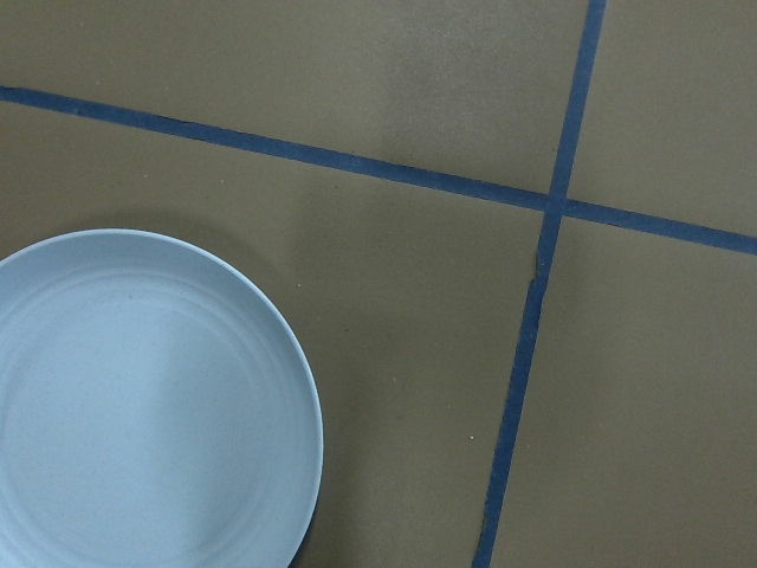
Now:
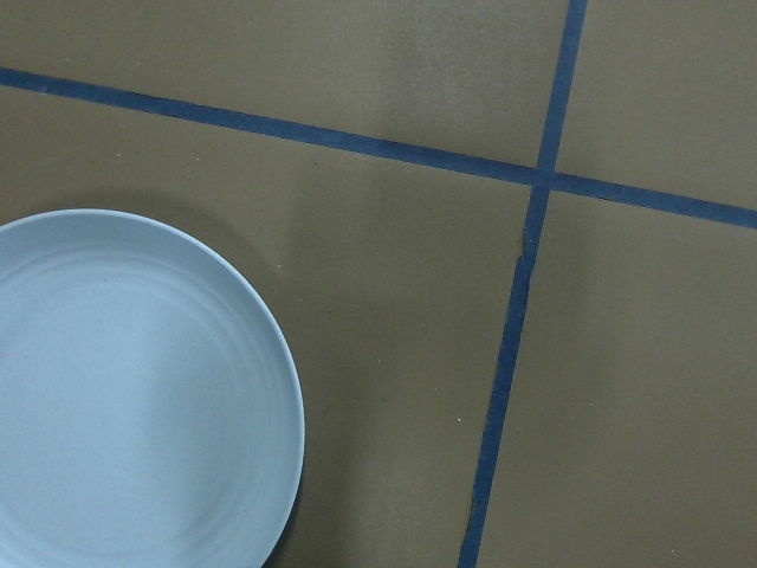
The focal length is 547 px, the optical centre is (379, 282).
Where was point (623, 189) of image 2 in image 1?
[633, 216]
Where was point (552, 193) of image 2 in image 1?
[564, 219]
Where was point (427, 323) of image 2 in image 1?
[441, 343]
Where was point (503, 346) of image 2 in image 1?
[515, 366]
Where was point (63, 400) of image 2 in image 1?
[87, 413]
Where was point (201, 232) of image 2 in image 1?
[224, 251]
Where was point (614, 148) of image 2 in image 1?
[624, 176]
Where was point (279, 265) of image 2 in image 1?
[299, 285]
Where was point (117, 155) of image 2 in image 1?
[144, 176]
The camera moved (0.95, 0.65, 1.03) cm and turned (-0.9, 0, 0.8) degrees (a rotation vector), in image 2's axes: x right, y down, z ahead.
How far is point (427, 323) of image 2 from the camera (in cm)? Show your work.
Same point in image 1: (441, 343)
Lens distortion: small
With the camera's turn undone = (441, 343) rotated by (0.9, 0, -0.8) degrees = (442, 333)
Shift in x = 442 - 427 = 15 px
Pixels from centre = 442 - 379 = 63 px
Depth = (focal length * move right - pixels from centre * move ahead) / shift = (547 * 0.95 - 63 * 1.03) / 15 = (519.65 - 64.89) / 15 = 454.76 / 15 = 30.3 cm
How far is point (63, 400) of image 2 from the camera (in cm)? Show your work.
Same point in image 1: (87, 413)
Lens distortion: small
With the camera's turn undone = (87, 413) rotated by (0.9, 0, -0.8) degrees = (90, 408)
Shift in x = 90 - 63 = 27 px
Pixels from centre = 90 - 379 = -289 px
Depth = (focal length * move right - pixels from centre * move ahead) / shift = (547 * 0.95 - (-289) * 1.03) / 27 = (519.65 - (-297.67)) / 27 = 817.32 / 27 = 30.3 cm
